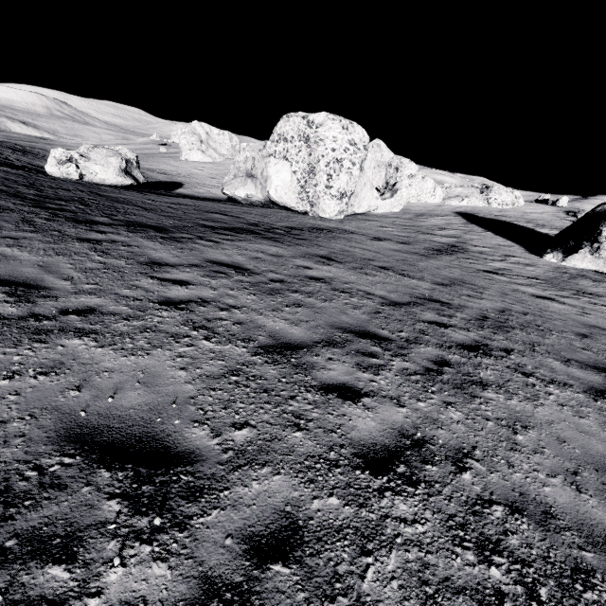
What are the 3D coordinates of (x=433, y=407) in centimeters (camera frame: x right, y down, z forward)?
(174, 140, 404)

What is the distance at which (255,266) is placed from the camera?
328 inches

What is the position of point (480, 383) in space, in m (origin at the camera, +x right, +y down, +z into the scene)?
(2.89, 1.30, 4.93)

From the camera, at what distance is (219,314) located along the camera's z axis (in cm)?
522

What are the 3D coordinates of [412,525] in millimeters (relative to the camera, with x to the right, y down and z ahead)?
(897, 1830, 2486)

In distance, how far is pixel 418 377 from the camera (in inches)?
184

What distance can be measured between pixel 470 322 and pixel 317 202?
1802 cm

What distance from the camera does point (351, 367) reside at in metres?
4.54

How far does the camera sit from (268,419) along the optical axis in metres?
3.23

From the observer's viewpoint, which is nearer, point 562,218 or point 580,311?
point 580,311

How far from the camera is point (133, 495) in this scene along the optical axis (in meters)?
2.26

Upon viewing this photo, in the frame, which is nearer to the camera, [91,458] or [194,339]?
[91,458]

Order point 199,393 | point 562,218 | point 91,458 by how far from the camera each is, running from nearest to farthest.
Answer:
point 91,458 < point 199,393 < point 562,218

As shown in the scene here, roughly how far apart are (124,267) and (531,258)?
2270 centimetres

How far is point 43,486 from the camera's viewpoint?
2.19 meters

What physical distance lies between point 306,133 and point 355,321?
67.1 ft

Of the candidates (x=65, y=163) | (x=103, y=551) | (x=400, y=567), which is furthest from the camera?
(x=65, y=163)

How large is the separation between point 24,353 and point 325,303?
4.99 meters

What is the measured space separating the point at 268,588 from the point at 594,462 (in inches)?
164

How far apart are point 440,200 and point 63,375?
42585 mm

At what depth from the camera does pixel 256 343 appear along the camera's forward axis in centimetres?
461

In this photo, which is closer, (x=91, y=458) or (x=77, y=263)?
(x=91, y=458)

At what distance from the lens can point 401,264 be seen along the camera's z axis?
12656mm
